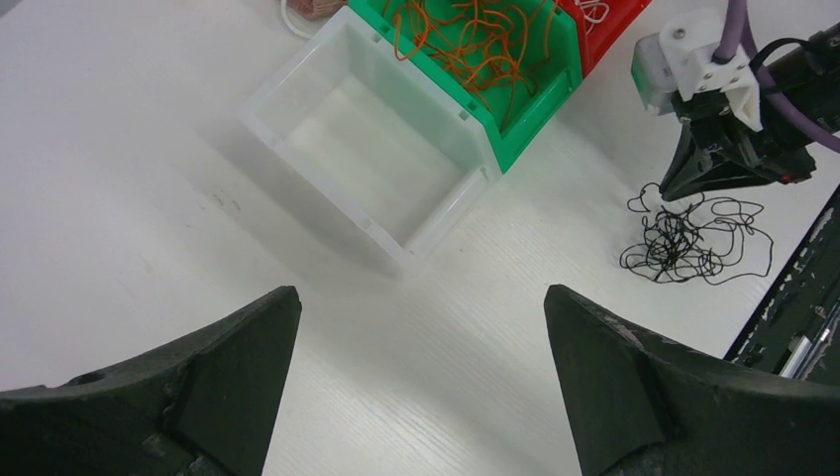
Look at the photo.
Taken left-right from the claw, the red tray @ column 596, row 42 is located 6.2 inches right.
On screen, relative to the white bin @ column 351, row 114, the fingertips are lower.
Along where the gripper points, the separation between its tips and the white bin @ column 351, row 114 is 10.2 inches.
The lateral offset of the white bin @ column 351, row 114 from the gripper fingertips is 2.6 inches left.
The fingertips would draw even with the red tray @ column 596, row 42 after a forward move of 11.8 inches.
